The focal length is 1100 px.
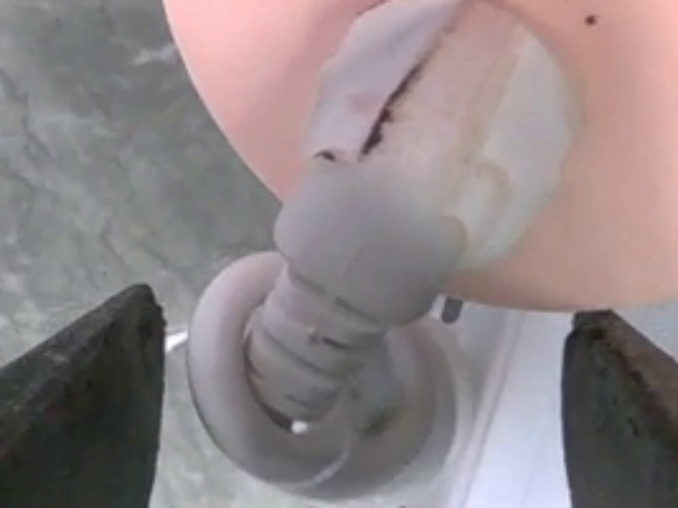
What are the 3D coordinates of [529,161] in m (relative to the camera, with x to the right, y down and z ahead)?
(0.021, -0.010, 0.119)

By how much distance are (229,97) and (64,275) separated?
9.3 cm

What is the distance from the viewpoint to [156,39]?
0.208 metres

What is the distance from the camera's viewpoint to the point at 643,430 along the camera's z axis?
100 millimetres

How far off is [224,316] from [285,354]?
1.0cm

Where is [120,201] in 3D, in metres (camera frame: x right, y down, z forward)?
(-0.042, -0.010, 0.215)

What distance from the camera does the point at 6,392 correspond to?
108 millimetres

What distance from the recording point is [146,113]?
211 mm

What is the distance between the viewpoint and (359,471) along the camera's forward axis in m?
0.139

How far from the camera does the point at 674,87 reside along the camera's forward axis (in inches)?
4.81

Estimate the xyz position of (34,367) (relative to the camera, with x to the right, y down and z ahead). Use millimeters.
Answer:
(-31, 11, 115)

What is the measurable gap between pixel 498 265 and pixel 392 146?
0.027 meters

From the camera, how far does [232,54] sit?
0.135m

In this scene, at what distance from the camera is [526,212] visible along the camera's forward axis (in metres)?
0.123

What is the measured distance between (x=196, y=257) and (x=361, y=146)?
0.109 metres

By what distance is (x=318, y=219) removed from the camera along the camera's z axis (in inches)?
4.47
